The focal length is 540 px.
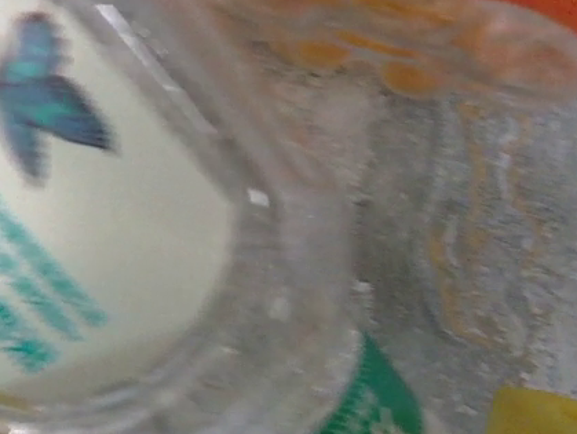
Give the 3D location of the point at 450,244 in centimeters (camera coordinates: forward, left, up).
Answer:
(12.4, -3.6, -0.6)

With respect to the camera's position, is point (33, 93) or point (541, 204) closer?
point (33, 93)

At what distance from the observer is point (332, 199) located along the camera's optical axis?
0.116m

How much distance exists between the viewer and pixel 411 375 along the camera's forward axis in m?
0.129

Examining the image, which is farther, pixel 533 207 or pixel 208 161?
pixel 533 207

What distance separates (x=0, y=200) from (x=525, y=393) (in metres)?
0.082

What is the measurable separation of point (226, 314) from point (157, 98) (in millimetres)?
25

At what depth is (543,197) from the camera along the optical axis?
126 millimetres

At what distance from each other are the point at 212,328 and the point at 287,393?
1.7 cm

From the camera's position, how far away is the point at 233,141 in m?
0.108

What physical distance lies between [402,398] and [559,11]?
0.056 meters

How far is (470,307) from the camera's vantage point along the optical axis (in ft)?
0.422

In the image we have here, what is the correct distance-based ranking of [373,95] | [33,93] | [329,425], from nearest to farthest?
1. [33,93]
2. [329,425]
3. [373,95]

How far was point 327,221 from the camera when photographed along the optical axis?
117 millimetres

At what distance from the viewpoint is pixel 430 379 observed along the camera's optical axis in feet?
0.428

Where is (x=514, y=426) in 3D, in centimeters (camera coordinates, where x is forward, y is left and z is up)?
(8.9, -3.6, -3.4)

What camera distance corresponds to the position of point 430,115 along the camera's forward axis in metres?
0.117
